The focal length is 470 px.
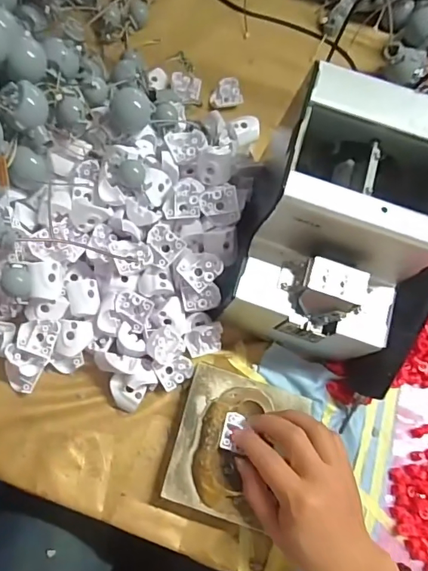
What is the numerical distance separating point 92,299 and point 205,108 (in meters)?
0.267

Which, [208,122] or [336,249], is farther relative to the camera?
[208,122]

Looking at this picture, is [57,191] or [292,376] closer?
[57,191]

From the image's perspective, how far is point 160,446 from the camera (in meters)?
0.398

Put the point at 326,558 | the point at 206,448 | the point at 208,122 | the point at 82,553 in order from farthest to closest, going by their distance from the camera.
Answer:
the point at 208,122, the point at 82,553, the point at 206,448, the point at 326,558

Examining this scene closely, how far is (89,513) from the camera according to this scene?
1.197ft

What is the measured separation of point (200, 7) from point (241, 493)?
1.794 ft

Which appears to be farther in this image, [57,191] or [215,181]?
[215,181]

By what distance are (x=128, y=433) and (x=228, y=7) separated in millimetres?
515

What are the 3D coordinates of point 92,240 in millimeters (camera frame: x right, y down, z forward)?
(-110, -39, 403)

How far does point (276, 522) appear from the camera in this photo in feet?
1.148

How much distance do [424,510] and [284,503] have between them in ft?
0.516

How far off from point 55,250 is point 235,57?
0.340 m

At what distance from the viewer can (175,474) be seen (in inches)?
14.52

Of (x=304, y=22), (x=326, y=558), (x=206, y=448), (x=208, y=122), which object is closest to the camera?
(x=326, y=558)

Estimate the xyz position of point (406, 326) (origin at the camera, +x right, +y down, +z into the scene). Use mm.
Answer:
(147, 36, 408)

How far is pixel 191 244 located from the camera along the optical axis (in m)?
0.419

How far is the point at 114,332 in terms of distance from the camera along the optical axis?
392 millimetres

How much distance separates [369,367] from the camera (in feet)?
1.364

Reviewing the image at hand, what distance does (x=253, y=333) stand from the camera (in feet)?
1.473

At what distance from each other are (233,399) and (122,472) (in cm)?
11.4

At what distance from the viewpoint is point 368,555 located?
34.5cm

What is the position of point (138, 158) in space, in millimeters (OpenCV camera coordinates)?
(-71, -111, 418)
